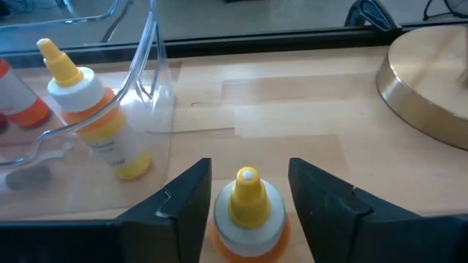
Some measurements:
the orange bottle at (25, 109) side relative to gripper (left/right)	left
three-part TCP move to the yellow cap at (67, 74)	left 4.1 inches, up 1.6 inches and forward 1.6 inches
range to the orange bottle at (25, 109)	9.3 inches
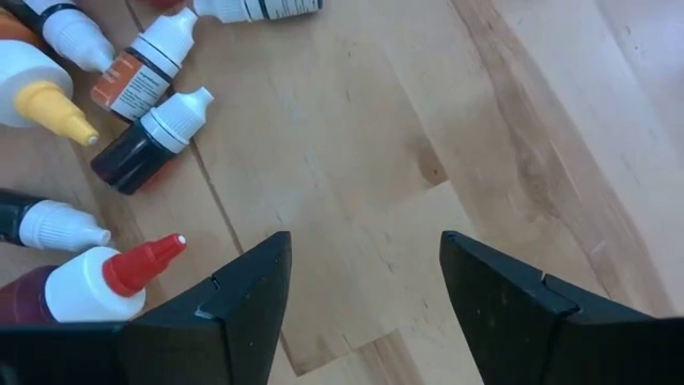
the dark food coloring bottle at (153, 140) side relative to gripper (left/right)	left
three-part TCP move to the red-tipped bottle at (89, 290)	left 3.5 inches, down 0.5 inches and back 0.2 inches
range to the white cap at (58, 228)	4.8 inches
